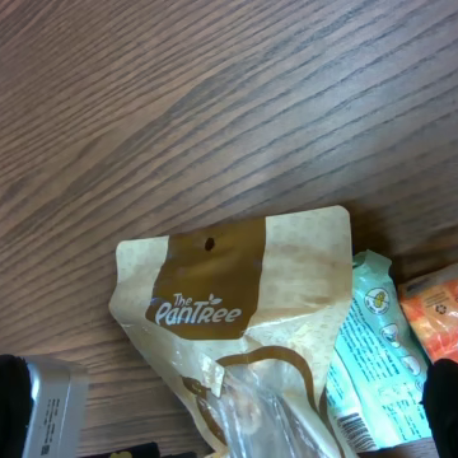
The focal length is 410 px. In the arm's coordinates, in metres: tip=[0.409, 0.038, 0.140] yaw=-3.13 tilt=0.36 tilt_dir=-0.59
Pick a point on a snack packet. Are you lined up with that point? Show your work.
Snack packet: at (230, 298)
Where the gripper would land: (298, 253)
Gap right in the picture ≈ -0.031 m
Gap up in the picture ≈ -0.024 m
Picture right, in the arm's axes = (cos(yaw), sin(yaw)) = (cos(-3.13), sin(-3.13)) = (-1.000, -0.012)
Picture up, in the arm's axes = (-sin(yaw), cos(yaw)) = (0.012, -1.000)
Move = gap right × picture right + gap up × picture up = -0.031 × (-1.000, -0.012) + (-0.024) × (0.012, -1.000) = (0.031, 0.024) m
Goal = tip + move = (0.409, 0.038) + (0.031, 0.024) = (0.440, 0.062) m
Length of the move = √(0.031² + 0.024²) = 0.039 m
Lined up (within 0.02 m)? 0.039 ≥ 0.02, so no
